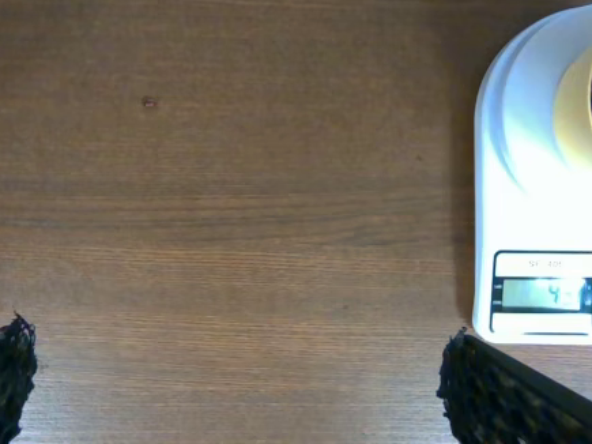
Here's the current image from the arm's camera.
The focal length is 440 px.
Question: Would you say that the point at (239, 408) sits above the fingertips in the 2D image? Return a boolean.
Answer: False

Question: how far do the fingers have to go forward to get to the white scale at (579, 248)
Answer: 17.1 centimetres

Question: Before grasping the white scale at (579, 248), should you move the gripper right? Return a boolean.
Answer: True

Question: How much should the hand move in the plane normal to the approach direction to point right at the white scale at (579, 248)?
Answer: Right 21.7 centimetres, down 8.1 centimetres

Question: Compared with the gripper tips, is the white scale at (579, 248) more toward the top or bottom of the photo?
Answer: Top

